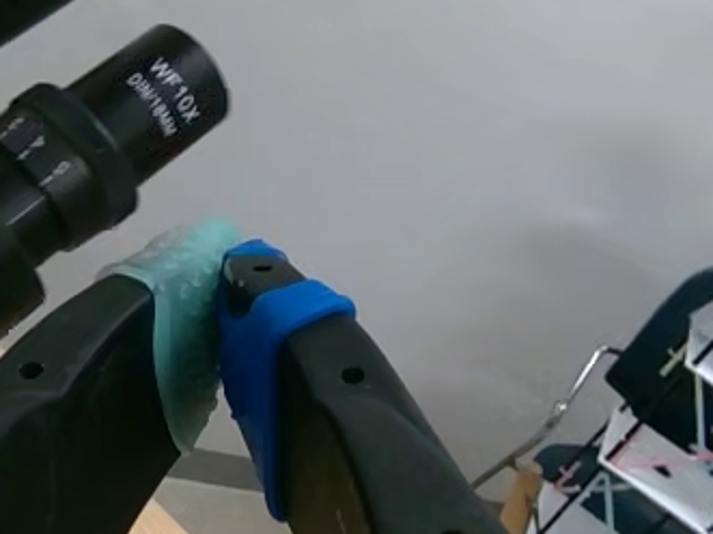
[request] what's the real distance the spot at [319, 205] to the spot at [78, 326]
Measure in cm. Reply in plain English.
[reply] It comes to 114.5 cm.
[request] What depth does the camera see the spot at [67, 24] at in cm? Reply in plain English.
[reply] Estimated at 102.1 cm.
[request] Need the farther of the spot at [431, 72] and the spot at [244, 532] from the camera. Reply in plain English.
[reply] the spot at [244, 532]
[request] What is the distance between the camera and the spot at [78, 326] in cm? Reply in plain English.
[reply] 9.8 cm, roughly.
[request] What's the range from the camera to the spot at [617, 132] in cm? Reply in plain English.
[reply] That's 121.7 cm.
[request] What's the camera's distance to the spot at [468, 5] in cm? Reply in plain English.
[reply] Maybe 107.5 cm.
